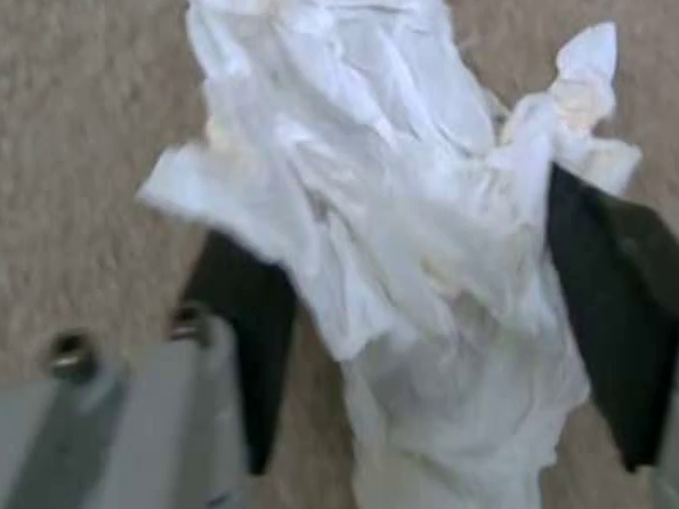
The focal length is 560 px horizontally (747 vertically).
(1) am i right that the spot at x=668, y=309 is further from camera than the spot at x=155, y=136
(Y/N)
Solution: N
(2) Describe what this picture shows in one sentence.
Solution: A slightly blurry close-up shows a gripper with black fingers and grey parts around a wad of crumpled white, tissue-like material, with a plain brownish surface behind it.
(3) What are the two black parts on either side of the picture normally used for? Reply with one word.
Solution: Gripping
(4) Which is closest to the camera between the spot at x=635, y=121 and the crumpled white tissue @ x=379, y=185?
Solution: The crumpled white tissue @ x=379, y=185
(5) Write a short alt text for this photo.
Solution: Crumpled white tissue-like material between the black fingers of a gripper, above a brownish surface.
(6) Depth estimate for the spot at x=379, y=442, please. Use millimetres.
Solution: About 114 mm
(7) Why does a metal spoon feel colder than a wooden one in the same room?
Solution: Metal conducts heat away from your hand faster than wood does.
